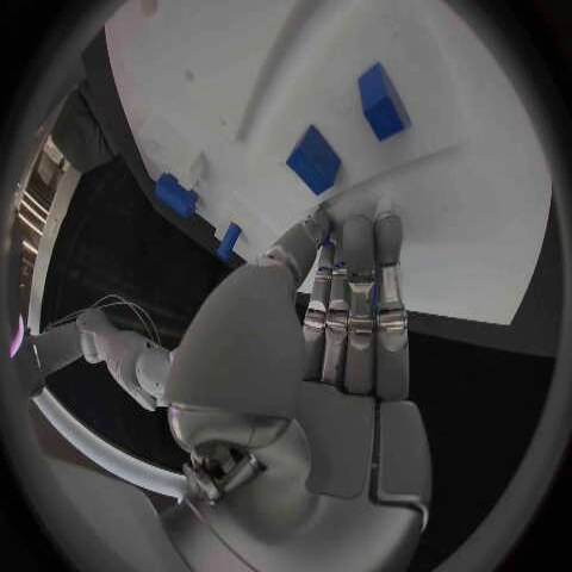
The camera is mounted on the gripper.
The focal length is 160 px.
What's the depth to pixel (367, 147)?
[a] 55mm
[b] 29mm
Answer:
[a]
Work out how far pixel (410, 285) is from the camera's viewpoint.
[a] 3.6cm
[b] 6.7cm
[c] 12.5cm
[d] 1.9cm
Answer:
[c]
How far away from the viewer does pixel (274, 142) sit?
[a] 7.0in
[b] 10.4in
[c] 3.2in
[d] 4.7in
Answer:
[c]
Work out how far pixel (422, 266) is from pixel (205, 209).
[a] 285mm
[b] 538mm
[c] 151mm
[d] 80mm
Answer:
[a]
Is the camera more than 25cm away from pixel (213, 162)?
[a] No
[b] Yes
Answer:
[a]
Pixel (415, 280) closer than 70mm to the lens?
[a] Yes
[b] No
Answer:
[b]
